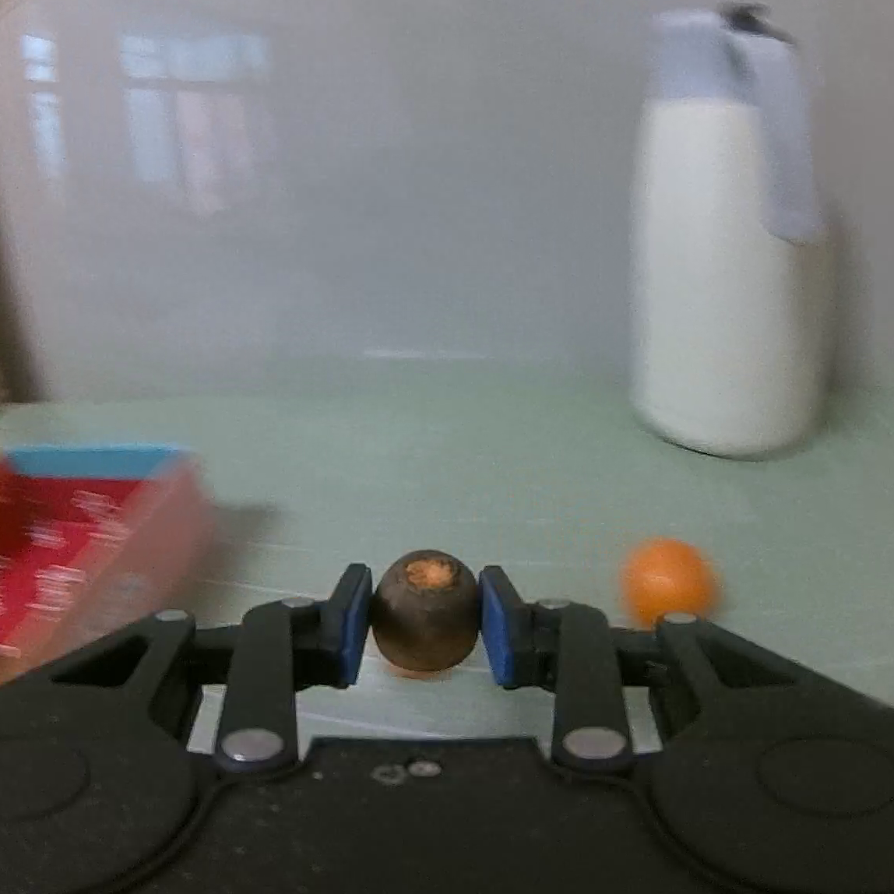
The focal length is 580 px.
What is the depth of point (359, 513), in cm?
31.9
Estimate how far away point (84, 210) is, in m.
0.504
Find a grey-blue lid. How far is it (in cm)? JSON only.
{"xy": [702, 58], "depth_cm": 22.9}
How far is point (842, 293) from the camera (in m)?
0.352
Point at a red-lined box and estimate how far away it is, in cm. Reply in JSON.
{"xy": [12, 559], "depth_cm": 29.6}
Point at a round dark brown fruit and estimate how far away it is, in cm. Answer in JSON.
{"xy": [424, 621], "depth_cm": 11.8}
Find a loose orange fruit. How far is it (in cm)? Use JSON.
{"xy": [670, 582], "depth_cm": 19.8}
